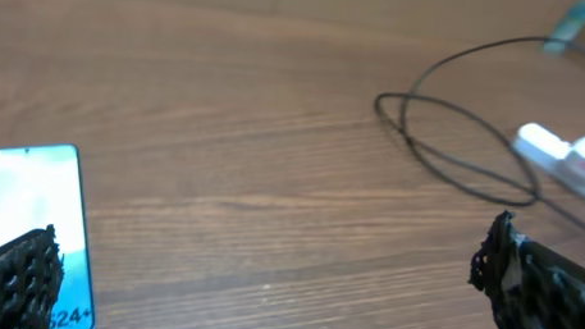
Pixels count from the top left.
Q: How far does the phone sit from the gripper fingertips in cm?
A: Approx. 25.9 centimetres
